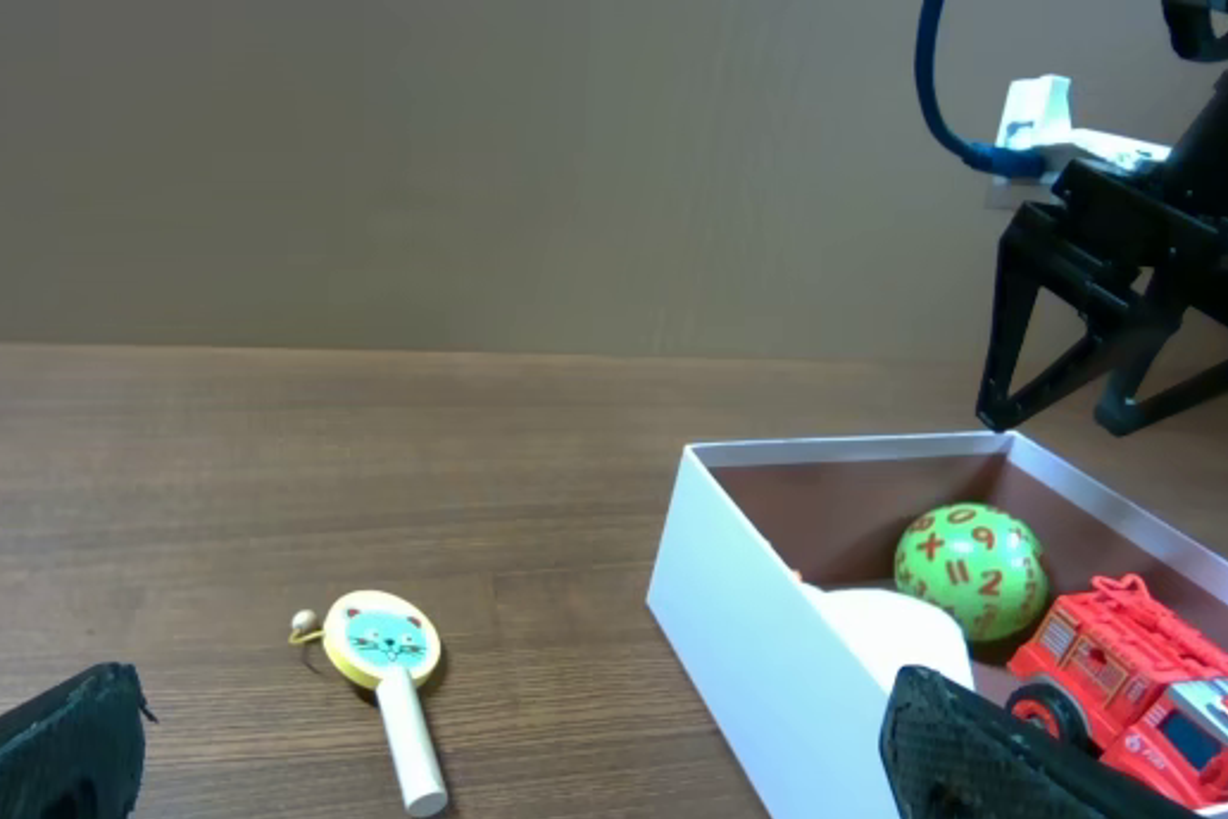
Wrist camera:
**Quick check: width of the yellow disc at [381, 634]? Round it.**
It's about 0.05 m across.

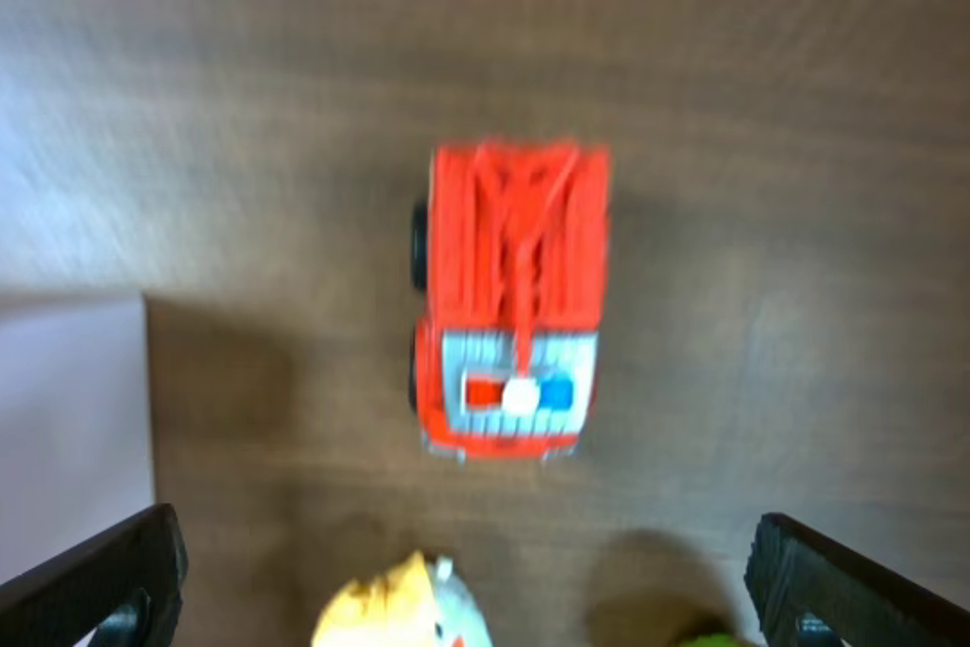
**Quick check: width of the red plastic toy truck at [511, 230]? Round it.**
It's about 0.05 m across.

